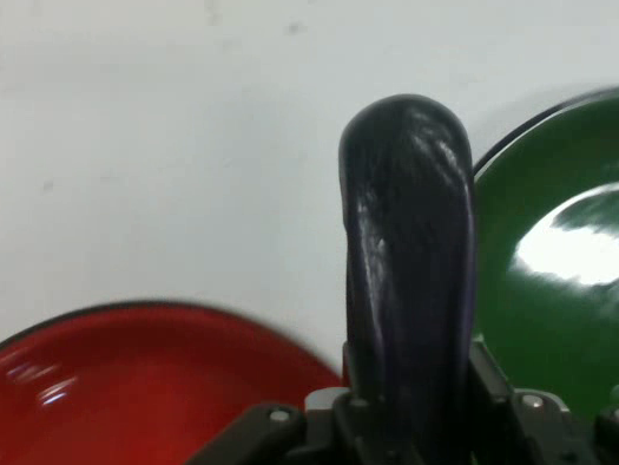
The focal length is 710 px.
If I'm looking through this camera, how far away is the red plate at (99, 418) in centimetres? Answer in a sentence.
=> In camera coordinates, the red plate at (99, 418) has a depth of 31.7 cm.
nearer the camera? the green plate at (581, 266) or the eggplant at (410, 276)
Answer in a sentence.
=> For the green plate at (581, 266) versus the eggplant at (410, 276), closer to the camera is the eggplant.
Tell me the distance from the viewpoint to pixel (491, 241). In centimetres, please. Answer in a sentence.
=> By my estimate, pixel (491, 241) is 32.6 cm from the camera.
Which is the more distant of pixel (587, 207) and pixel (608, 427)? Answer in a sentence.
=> Of pixel (587, 207) and pixel (608, 427), the more distant from the viewpoint is pixel (587, 207).
